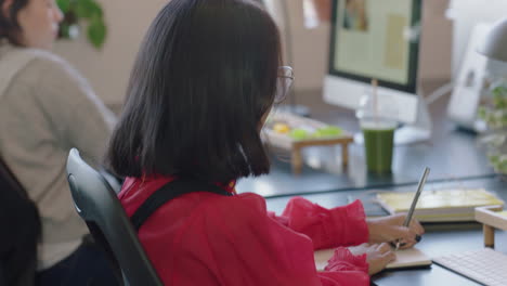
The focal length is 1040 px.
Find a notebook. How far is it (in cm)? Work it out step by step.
Pixel: (441, 204)
Edges: (380, 204), (503, 203)
Apparent size = sqrt((503 - 380)**2 + (204 - 203)**2) = 123 px
Physical size ~ 19.8 cm
Distance from the camera = focal length * physical size / apparent size = 1040 * 19.8 / 123 = 167.4 cm
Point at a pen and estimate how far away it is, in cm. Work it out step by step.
Pixel: (415, 202)
Edges: (397, 249), (427, 167)
Apparent size = sqrt((427 - 397)**2 + (249 - 167)**2) = 87 px
Physical size ~ 13.5 cm
Distance from the camera = focal length * physical size / apparent size = 1040 * 13.5 / 87 = 161.4 cm
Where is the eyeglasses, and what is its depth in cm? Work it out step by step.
Pixel: (284, 82)
Edges: (278, 102), (287, 66)
Apparent size = sqrt((287 - 278)**2 + (102 - 66)**2) = 37 px
Physical size ~ 5.1 cm
Distance from the camera = focal length * physical size / apparent size = 1040 * 5.1 / 37 = 143.4 cm
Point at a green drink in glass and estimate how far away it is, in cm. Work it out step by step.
Pixel: (378, 144)
Edges: (378, 120), (379, 172)
Apparent size = sqrt((379 - 378)**2 + (172 - 120)**2) = 52 px
Physical size ~ 10.0 cm
Distance from the camera = focal length * physical size / apparent size = 1040 * 10.0 / 52 = 200.0 cm
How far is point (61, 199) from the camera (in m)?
1.88
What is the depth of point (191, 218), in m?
1.35
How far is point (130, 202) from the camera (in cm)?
141.8
